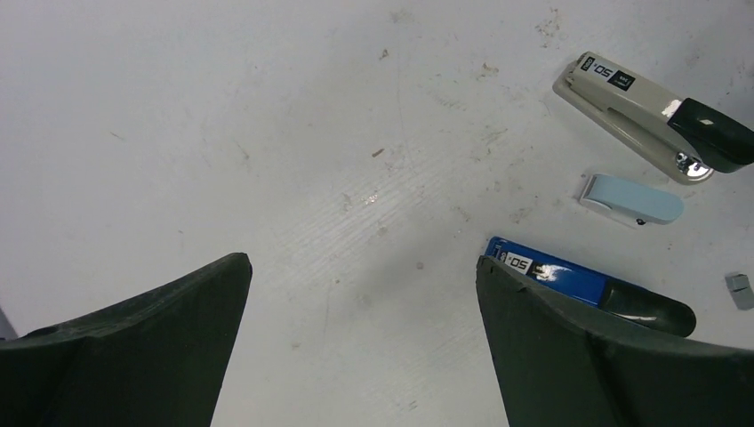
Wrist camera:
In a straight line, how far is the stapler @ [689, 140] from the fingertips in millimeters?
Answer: Distance is 293mm.
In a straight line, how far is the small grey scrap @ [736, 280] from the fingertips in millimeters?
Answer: Distance is 363mm.
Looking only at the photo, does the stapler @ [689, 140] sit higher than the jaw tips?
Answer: Yes.
